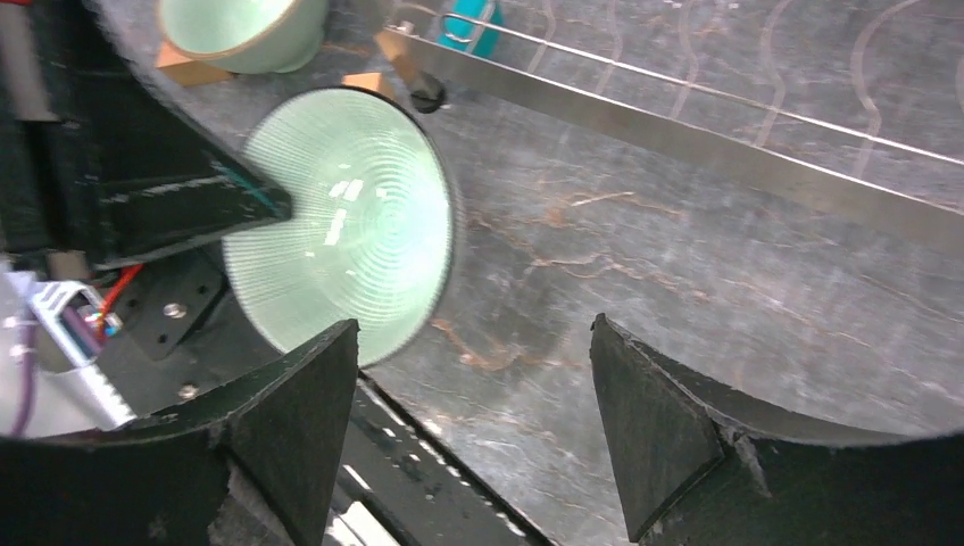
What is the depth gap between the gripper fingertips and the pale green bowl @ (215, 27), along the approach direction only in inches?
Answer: The pale green bowl @ (215, 27): 10.6 in.
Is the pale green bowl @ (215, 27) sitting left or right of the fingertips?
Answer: Hmm, left.
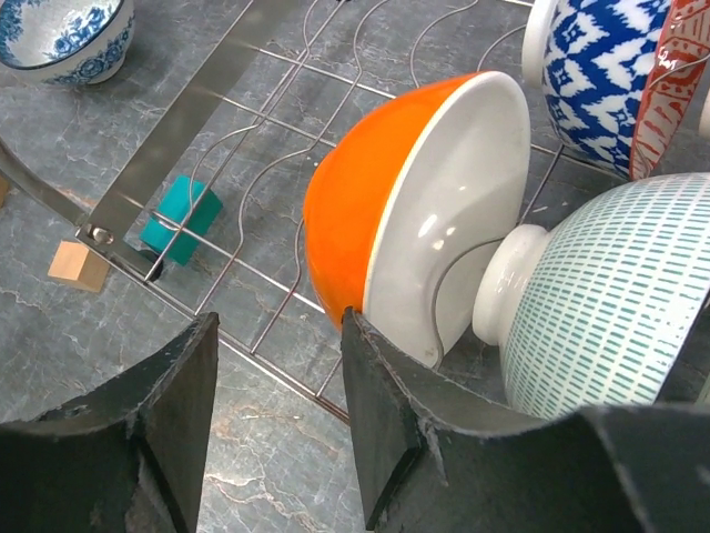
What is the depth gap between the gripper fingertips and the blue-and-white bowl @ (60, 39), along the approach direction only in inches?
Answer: The blue-and-white bowl @ (60, 39): 13.0 in.
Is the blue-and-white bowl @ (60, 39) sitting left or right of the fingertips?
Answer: Hmm, left.
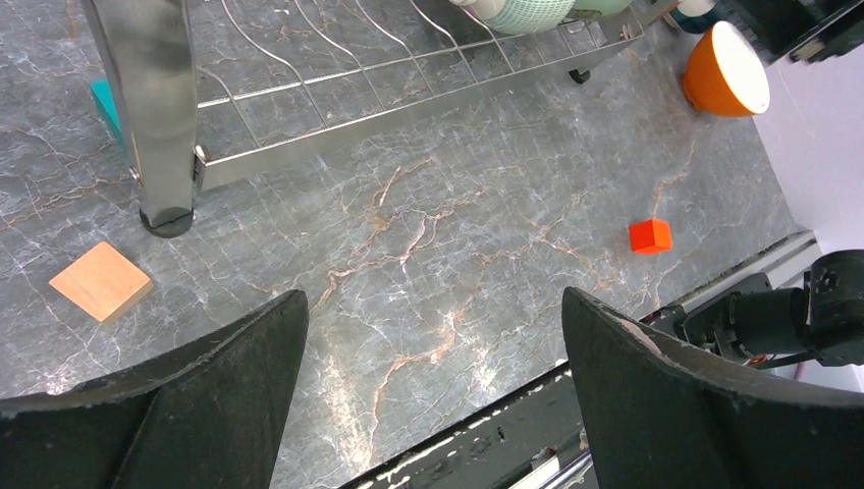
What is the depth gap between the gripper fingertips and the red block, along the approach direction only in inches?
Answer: The red block: 7.1 in.
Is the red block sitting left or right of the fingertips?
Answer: Hmm, right.
